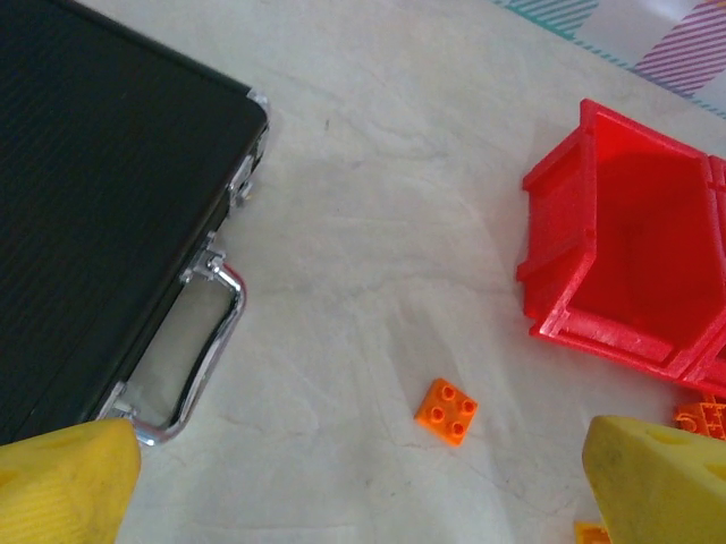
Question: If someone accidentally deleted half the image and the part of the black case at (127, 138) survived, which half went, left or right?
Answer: right

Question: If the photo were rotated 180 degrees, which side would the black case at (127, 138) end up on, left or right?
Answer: right

